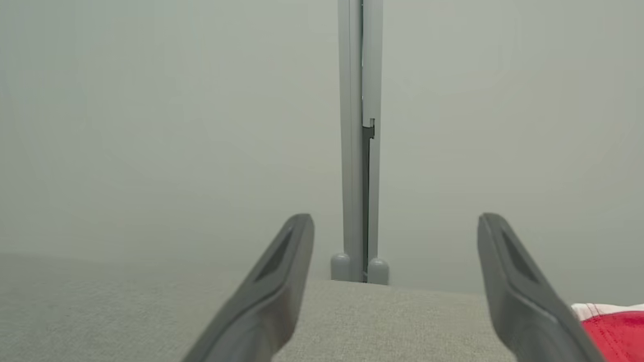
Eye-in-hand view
[request] What distance separates the point at (609, 57) from the camera, in cm?
[reply] 55.2 cm
[request] Which is the more distant of the point at (140, 139) and the point at (435, 238)?
[reply] the point at (140, 139)
[request] Which is at a greater distance from the camera, the point at (252, 116) or the point at (154, 245)?
[reply] the point at (154, 245)
[request] Length of the straight line joining the point at (513, 86) and the point at (435, 238), in cm?
[reply] 29.4 cm
[request] dist the point at (140, 139) to the point at (252, 116), in cm?
[reply] 23.5 cm
